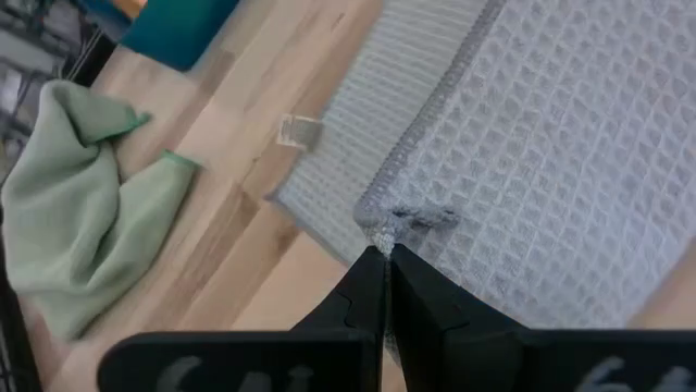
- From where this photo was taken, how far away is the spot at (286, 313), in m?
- The depth is 0.239 metres.
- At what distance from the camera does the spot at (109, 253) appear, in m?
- It's about 0.312 metres away.
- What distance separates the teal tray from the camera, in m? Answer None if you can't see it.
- I'd estimate 0.321 metres.
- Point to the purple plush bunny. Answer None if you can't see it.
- None
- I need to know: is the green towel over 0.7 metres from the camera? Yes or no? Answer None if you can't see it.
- no
